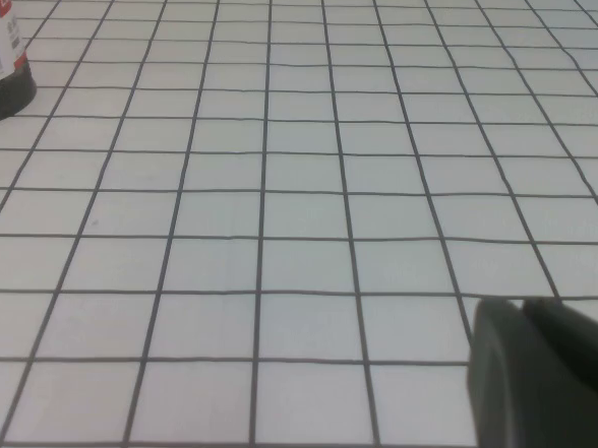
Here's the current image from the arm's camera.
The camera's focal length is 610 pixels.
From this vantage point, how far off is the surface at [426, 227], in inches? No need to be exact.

approx. 13in

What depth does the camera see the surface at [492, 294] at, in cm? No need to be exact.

approx. 30cm

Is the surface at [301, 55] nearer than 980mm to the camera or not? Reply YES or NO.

YES

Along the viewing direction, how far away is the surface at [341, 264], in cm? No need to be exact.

approx. 31cm

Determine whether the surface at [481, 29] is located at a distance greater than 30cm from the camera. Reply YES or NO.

YES

